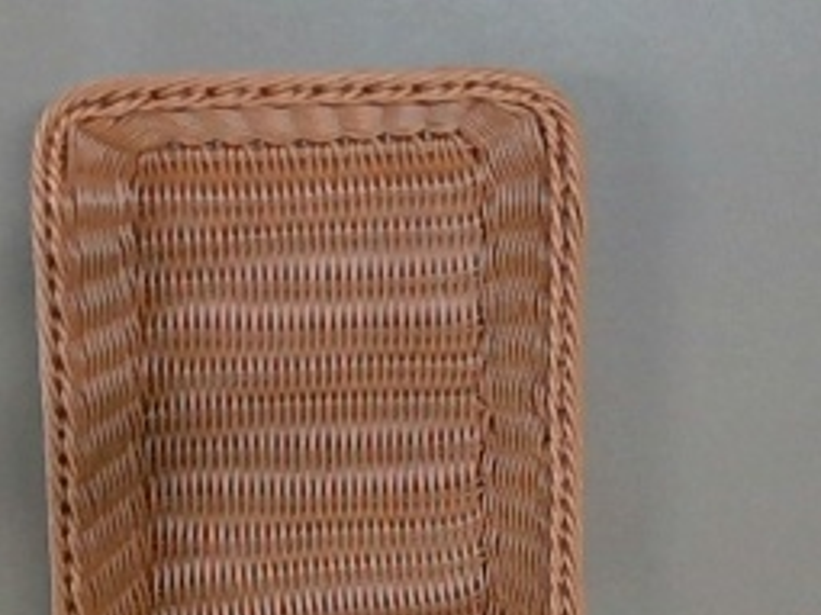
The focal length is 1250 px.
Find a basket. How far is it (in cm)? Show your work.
Position in the image: (310, 433)
Opposite edges: (46, 441), (580, 434)
Span in the image = √((580 − 46)² + (441 − 434)²) = 534 px
Real span ≈ 24.5 cm
Distance = focal length × real span / span in the image = 1250 × 24.5 / 534 = 57.4 cm
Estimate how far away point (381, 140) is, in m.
0.606
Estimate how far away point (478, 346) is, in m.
0.623
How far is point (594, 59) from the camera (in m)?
0.610
